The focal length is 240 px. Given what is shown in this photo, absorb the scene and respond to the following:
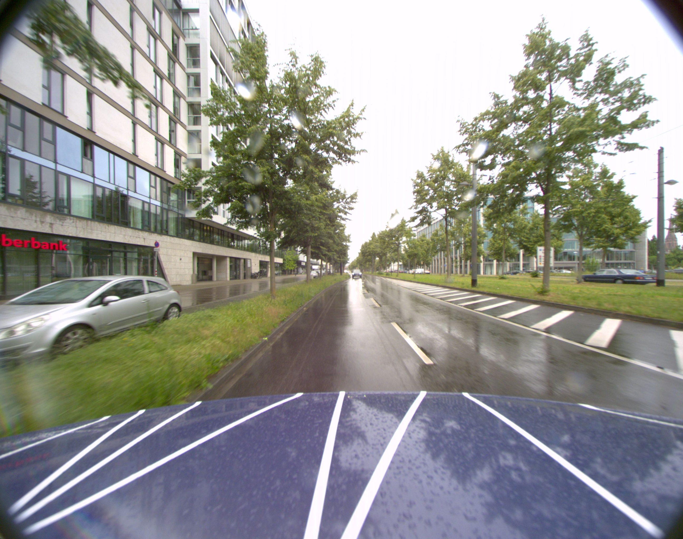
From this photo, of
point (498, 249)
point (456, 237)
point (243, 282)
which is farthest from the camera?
point (498, 249)

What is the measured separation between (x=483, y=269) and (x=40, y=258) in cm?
8763

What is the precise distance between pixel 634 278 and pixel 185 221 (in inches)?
1605

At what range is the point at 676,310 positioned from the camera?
8.12 meters

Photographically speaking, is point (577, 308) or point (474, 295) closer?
point (577, 308)

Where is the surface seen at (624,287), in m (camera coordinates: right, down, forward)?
(22.44, 1.19, 19.12)

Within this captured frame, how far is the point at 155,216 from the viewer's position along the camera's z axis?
20759 millimetres

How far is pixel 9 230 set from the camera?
11.6 metres

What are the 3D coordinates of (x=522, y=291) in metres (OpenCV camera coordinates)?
(11.45, 1.22, 15.26)

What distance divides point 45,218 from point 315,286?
50.7ft

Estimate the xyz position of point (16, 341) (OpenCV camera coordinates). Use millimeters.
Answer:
(-5158, 1101, 3791)

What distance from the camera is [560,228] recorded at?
20.8 meters

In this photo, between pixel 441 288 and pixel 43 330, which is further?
pixel 441 288

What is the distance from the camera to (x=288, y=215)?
36.3ft

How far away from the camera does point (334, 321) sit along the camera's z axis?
7.71 meters

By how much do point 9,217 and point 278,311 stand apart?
15.0 m

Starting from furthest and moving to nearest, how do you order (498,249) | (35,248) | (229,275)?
(498,249), (229,275), (35,248)

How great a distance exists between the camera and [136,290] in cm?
592

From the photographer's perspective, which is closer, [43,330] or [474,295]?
[43,330]

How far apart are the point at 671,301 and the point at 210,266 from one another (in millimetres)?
40113

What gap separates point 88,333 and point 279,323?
12.5 ft

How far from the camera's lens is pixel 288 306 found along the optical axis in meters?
9.13

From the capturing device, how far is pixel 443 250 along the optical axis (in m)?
49.9
